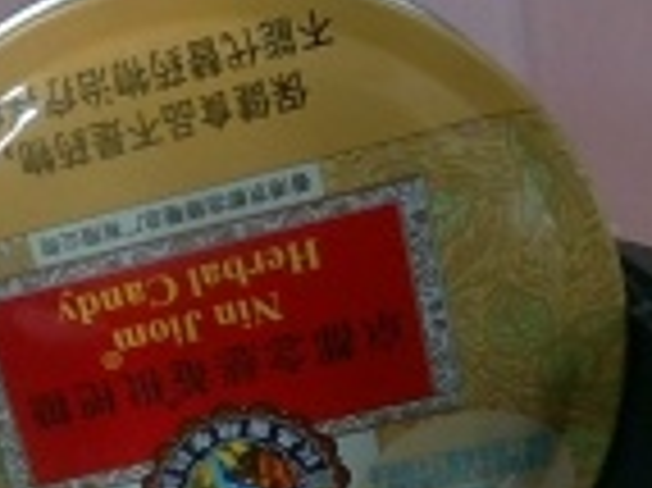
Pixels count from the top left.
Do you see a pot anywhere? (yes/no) no
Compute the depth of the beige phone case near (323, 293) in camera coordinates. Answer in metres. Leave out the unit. not found
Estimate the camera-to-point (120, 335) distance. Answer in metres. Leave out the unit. 0.079
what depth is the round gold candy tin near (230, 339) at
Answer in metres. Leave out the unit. 0.081
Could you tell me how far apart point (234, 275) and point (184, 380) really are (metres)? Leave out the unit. 0.010
